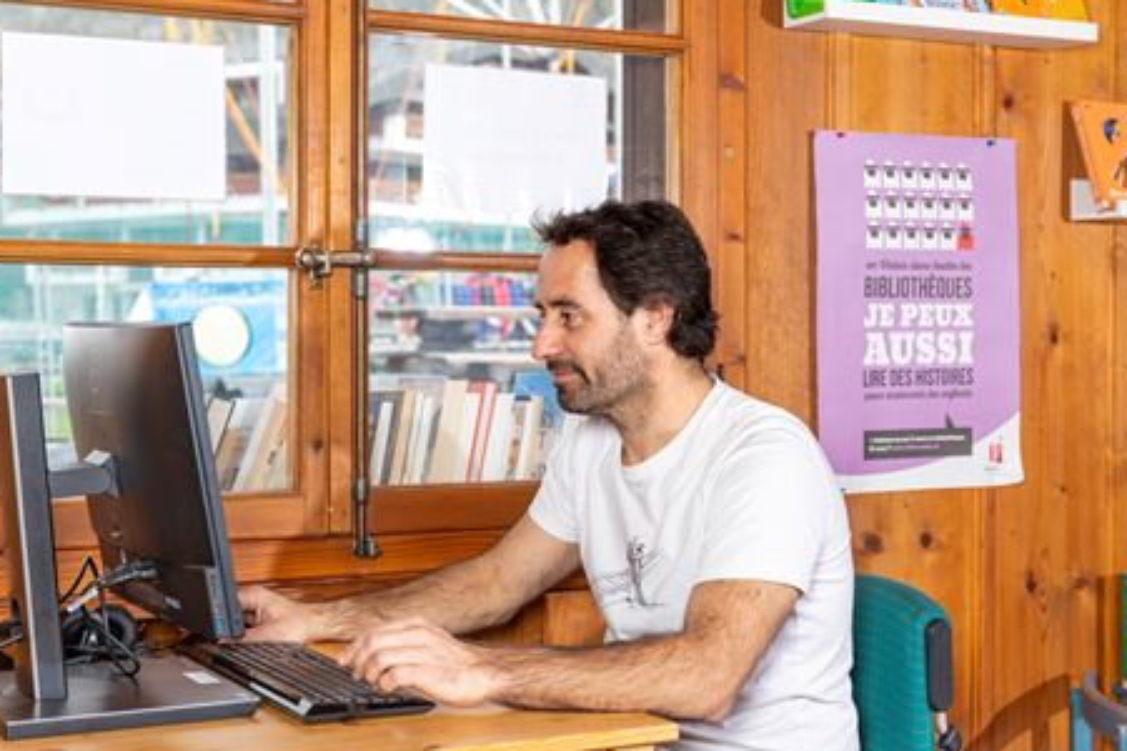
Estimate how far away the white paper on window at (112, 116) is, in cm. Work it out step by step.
Edges: (0, 116), (225, 116)
Real size ≈ 32.4 cm
Size in the image = 225 - 0 = 225 px
Focal length ≈ 1780 px
Depth = focal length × real size / size in the image = 1780 × 32.4 / 225 = 256.3 cm
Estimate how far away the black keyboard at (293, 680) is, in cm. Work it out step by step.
Edges: (182, 644), (433, 704)
Real size ≈ 31.3 cm
Size in the image = √((433 - 182)² + (704 - 644)²) = 258 px
Depth = focal length × real size / size in the image = 1780 × 31.3 / 258 = 215.9 cm
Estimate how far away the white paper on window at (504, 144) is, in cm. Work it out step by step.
Edges: (421, 144), (608, 144)
Real size ≈ 29.8 cm
Size in the image = 608 - 421 = 187 px
Depth = focal length × real size / size in the image = 1780 × 29.8 / 187 = 283.7 cm
